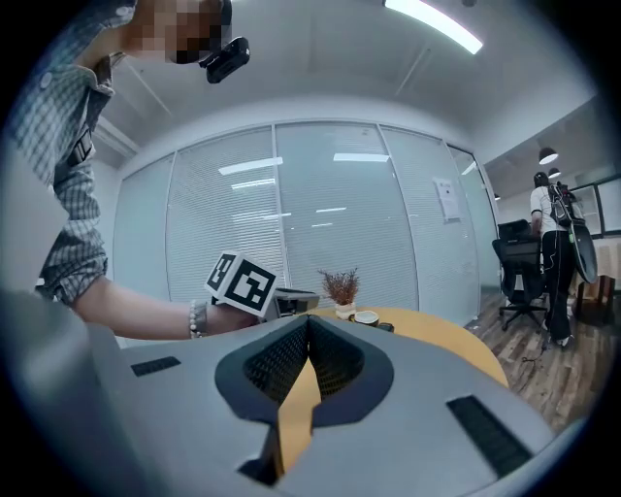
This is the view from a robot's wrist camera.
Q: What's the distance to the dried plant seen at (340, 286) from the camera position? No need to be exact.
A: Approximately 0.69 metres.
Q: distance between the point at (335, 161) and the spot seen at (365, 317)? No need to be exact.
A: 1.17 metres
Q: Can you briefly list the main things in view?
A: Gripper, marker cube, table, dried plant, glass partition, office chair, two people, ceiling lights
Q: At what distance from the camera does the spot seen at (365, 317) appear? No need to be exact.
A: It's roughly 0.53 metres from the lens.
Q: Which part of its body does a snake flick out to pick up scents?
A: Its tongue
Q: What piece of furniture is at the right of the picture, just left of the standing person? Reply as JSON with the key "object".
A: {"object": "office chair"}
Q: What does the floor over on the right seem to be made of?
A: Wood or wood-look planks
